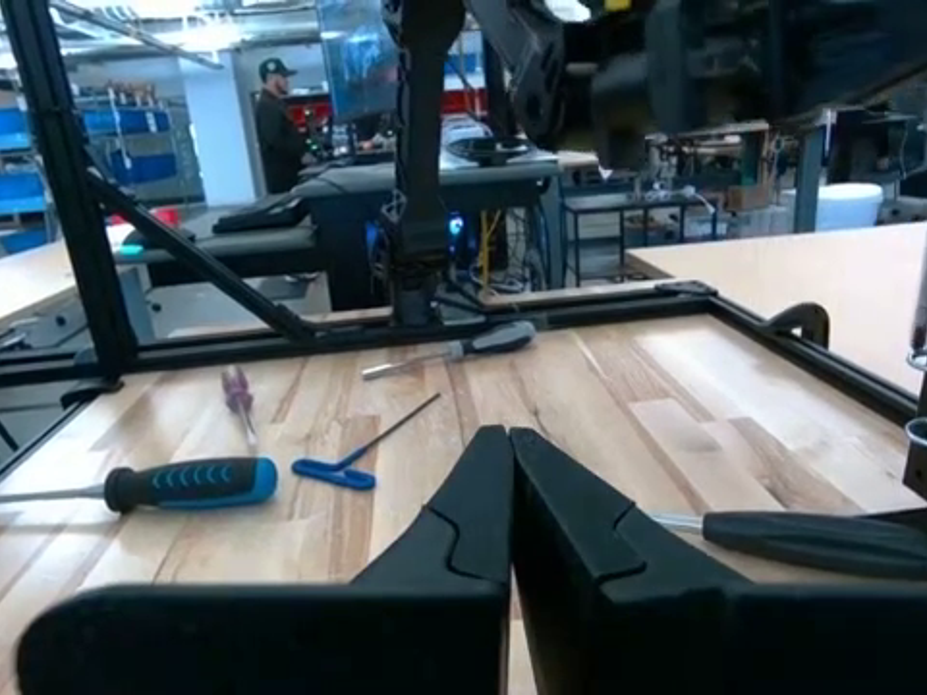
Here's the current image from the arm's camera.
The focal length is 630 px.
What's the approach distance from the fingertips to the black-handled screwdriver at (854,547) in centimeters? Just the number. 16.8
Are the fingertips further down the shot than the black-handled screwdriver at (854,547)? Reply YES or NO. NO
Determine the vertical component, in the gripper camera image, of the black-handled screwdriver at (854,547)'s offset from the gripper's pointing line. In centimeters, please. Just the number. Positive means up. -15.1
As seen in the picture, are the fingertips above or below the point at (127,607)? above
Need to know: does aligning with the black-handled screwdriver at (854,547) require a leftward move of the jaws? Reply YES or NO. NO
